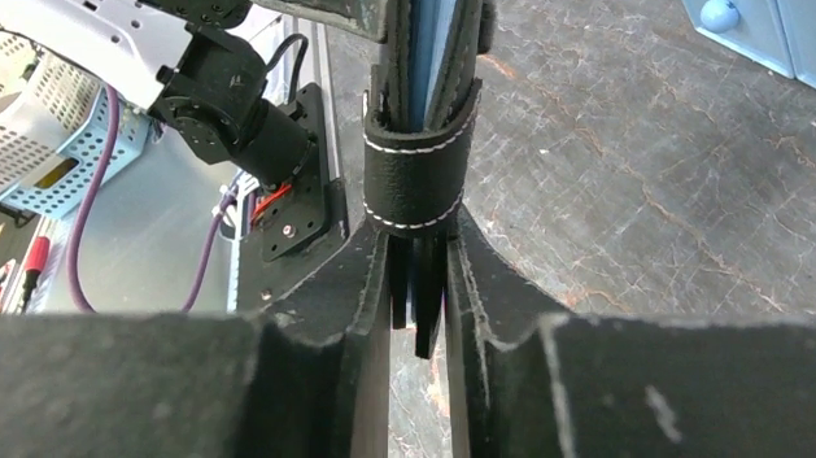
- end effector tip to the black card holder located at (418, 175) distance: 44 millimeters.
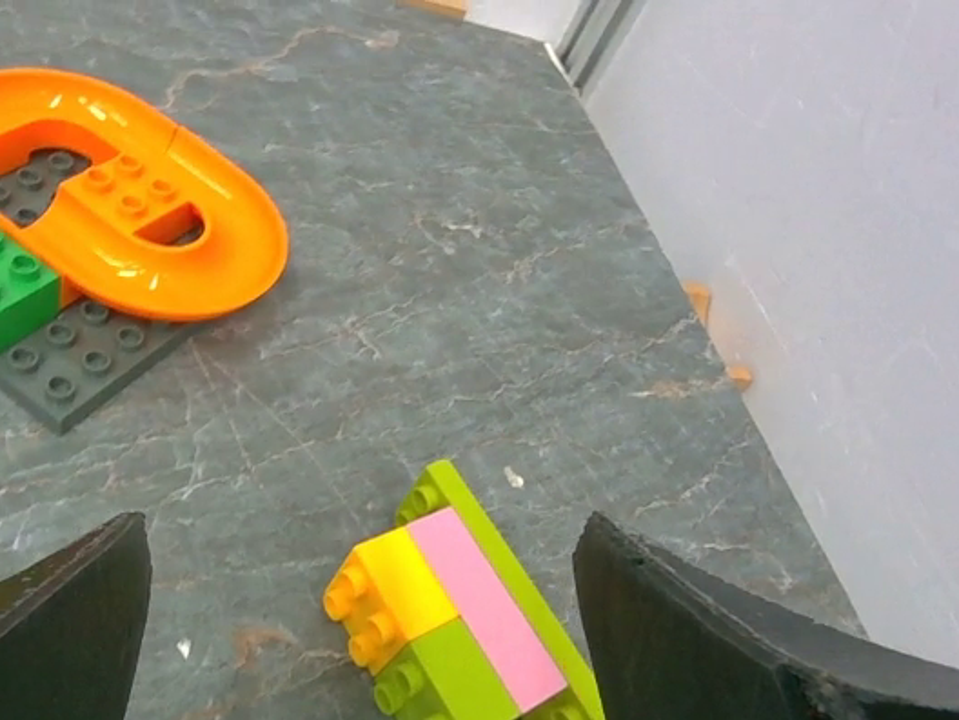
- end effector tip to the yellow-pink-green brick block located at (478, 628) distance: 90 millimeters.
